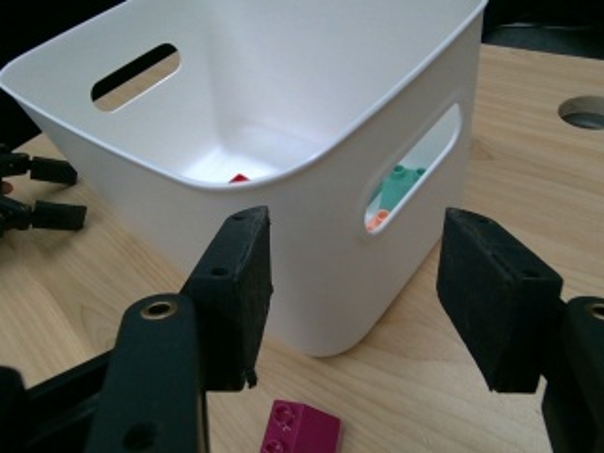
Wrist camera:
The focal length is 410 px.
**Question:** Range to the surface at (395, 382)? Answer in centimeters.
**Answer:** 22.2 centimeters

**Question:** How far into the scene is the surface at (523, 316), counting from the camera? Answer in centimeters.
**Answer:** 7.0 centimeters

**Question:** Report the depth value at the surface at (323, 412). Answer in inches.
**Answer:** 7.9 inches

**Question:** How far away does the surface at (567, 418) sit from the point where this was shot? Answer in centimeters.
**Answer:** 6.4 centimeters

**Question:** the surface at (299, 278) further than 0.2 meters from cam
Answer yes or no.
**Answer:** no

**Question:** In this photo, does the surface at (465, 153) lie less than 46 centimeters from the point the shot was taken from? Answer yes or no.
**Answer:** yes

